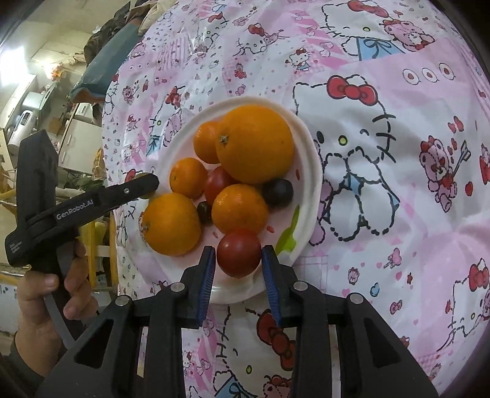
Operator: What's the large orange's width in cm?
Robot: roughly 5.6 cm
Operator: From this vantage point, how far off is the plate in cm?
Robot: Around 12.1 cm.
